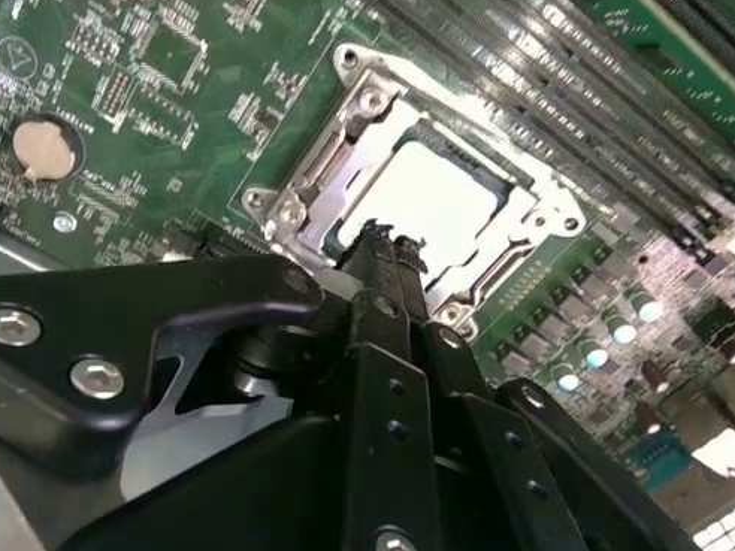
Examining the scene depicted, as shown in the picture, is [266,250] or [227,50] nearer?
[227,50]

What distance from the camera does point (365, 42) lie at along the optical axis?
0.18 m

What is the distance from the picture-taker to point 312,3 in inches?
6.85

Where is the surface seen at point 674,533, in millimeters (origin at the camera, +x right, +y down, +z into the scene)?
(49, 41, 94)

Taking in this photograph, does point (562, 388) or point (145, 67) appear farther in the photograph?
point (562, 388)

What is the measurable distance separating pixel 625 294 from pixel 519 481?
0.525 feet

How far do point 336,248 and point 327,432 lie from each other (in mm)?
126

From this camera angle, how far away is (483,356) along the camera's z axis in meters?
0.24

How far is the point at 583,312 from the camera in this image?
22.1 cm

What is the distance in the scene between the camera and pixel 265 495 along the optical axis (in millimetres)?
69

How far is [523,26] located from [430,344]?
10.7cm

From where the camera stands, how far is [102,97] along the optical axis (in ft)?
0.61

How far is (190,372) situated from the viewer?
0.09 metres

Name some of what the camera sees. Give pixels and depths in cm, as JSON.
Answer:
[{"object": "cpu", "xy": [423, 197], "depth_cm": 19.5}]

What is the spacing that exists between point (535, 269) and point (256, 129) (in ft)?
0.36

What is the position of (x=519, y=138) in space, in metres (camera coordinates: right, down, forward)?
(0.048, -0.044, 0.193)

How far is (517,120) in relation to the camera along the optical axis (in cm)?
19.0

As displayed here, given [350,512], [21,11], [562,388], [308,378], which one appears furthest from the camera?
[562,388]
